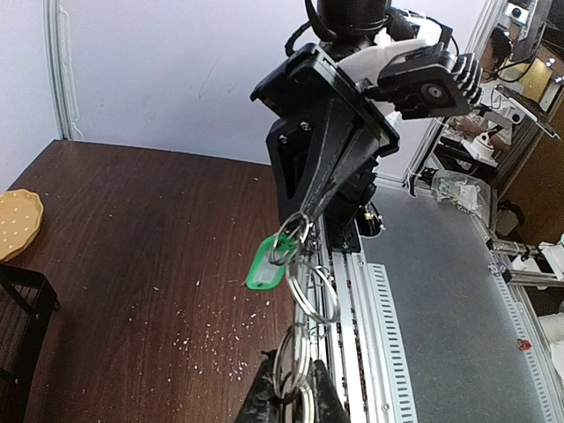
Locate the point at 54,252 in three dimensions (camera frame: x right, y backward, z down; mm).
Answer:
(-420, -410, 57)

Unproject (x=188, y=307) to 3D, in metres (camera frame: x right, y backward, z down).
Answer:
(-0.155, -0.419, 0.132)

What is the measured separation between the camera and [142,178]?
59.6 cm

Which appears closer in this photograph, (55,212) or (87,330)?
(87,330)

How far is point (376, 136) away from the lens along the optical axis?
0.180m

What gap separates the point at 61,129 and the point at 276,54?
0.635m

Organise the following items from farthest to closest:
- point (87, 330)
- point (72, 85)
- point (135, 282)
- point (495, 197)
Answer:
point (495, 197) → point (72, 85) → point (135, 282) → point (87, 330)

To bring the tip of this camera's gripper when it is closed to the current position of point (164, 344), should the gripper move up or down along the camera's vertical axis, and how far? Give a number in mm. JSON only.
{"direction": "down", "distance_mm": 122}

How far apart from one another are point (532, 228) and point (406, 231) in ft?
7.428

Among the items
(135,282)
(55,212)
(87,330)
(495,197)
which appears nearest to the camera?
(87,330)

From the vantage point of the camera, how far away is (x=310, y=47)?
0.521 ft

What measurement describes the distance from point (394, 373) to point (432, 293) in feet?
0.675

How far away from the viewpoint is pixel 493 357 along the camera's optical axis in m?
0.450

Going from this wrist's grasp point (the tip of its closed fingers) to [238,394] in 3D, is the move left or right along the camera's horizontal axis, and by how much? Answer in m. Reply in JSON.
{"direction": "left", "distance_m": 0.070}

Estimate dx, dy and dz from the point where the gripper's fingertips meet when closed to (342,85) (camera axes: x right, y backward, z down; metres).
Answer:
(0.031, -0.073, -0.134)

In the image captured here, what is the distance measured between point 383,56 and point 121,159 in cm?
66.5

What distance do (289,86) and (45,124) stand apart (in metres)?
0.787

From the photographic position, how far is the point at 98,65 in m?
0.568

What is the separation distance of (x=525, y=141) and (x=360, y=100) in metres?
2.811

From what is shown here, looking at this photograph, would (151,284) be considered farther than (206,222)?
No

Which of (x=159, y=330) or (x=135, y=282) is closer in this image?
(x=159, y=330)

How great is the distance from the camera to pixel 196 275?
0.463 metres

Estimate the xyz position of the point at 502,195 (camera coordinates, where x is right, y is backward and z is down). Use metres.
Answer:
(2.064, -2.374, -0.243)

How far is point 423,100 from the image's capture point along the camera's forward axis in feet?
0.448

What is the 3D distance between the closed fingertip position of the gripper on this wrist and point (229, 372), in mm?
322

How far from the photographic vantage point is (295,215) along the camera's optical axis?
0.158 m

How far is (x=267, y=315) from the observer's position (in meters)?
0.442
